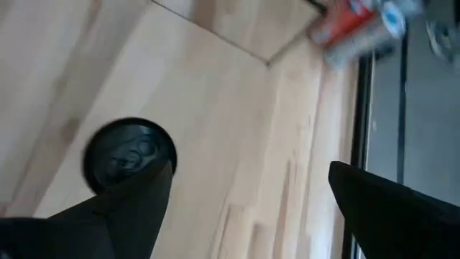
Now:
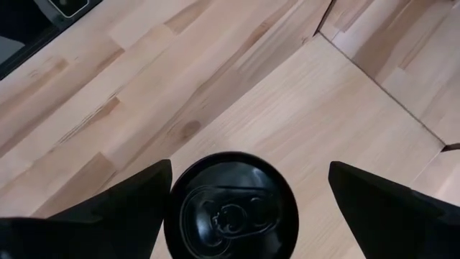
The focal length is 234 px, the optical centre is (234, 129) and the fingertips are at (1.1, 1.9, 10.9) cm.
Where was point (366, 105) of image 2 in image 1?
[211, 52]
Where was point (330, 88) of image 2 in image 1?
[179, 46]
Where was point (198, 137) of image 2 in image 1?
[83, 131]
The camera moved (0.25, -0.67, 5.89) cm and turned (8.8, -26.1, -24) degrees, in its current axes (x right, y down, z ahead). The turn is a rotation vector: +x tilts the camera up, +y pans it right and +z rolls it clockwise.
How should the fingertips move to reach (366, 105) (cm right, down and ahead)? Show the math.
In image 1: (211, 52)
Lens distortion: small, but there's too little parallax to triangulate reliably
Depth by eye ≈ 27.5 cm
Right of the camera ≈ 15.7 cm
Down from the camera ≈ -2.9 cm
From the fingertips = (right, down, depth) - fingertips = (15.7, -2.9, 27.5) - (1.1, 1.9, 10.9) = (14.6, -4.8, 16.6) cm
Between the fingers? no
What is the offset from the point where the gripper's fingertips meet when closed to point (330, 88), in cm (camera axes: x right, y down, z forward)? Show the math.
In image 1: (179, 46)
Lens distortion: small, but there's too little parallax to triangulate reliably
Depth by eye ≈ 28.0 cm
Right of the camera = (x - centre x) * depth / focal length = (330 - 234) * 28.0 / 234 = 11.5 cm
Down from the camera = (y - centre y) * depth / focal length = (88 - 129) * 28.0 / 234 = -4.9 cm
From the fingertips = (right, down, depth) - fingertips = (11.5, -4.9, 28.0) - (1.1, 1.9, 10.9) = (10.4, -6.8, 17.1) cm
Between the fingers? no
